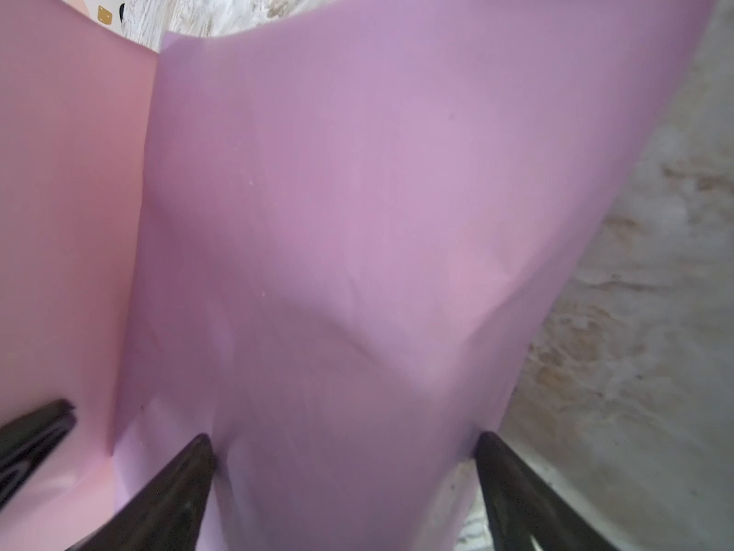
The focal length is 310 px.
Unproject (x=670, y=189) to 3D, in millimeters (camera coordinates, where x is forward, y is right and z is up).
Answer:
(92, 84, 22)

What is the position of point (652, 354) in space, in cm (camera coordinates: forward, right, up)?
(9.2, 7.9, -2.1)

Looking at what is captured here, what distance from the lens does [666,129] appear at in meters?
0.093

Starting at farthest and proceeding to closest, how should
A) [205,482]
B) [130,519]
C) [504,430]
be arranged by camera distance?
[504,430] → [205,482] → [130,519]

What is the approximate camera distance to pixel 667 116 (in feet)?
0.304

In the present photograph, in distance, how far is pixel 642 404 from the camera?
9.3cm

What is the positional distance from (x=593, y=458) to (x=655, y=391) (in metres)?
0.026

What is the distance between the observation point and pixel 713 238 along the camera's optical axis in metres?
0.087

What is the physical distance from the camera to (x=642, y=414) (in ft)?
0.305

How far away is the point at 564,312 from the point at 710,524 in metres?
0.057

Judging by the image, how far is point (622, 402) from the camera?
0.313 feet

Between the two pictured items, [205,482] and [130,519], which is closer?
[130,519]

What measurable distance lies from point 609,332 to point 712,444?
3.1 cm

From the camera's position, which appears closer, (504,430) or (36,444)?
(36,444)

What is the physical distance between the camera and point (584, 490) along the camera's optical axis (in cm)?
10.0

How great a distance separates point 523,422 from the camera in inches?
4.33

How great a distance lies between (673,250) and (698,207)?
0.012m
